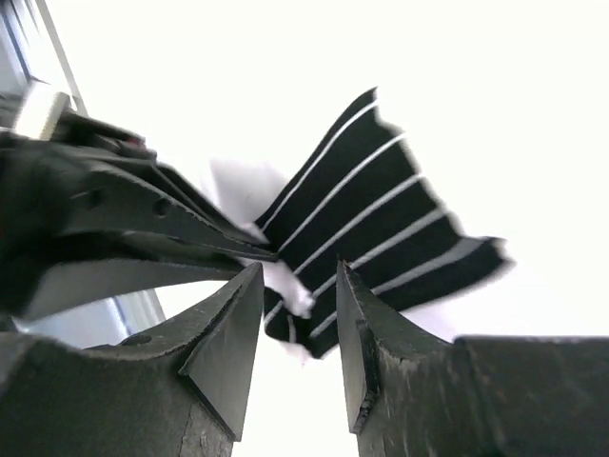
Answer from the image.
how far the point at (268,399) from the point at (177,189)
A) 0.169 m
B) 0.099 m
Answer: A
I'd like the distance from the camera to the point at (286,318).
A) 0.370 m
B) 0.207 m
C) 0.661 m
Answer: B
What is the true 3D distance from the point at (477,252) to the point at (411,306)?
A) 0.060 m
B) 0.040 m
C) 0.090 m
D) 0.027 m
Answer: B
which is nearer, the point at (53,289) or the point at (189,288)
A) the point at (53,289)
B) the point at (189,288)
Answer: A
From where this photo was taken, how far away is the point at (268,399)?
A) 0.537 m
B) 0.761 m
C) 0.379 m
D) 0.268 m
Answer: D
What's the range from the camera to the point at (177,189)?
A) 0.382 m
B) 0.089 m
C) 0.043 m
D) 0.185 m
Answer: D
